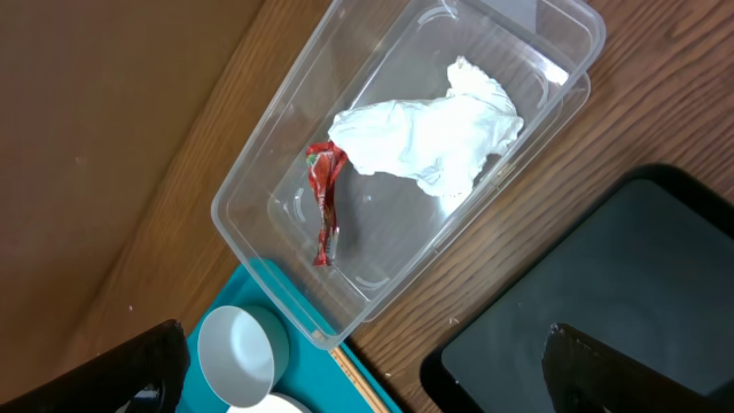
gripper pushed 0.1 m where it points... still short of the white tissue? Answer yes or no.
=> Yes
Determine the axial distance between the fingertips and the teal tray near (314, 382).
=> Around 0.244 m
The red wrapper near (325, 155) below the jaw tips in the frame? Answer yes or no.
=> No
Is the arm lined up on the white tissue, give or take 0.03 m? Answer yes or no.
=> No
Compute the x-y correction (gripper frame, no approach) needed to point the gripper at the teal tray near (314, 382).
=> Left 0.060 m / down 0.307 m
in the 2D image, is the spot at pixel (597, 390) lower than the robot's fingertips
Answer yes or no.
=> Yes
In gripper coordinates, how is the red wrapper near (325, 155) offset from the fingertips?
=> Left 0.043 m / down 0.046 m / forward 0.312 m
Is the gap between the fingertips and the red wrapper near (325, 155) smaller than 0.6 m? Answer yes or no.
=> Yes
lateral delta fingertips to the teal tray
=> Left 0.060 m
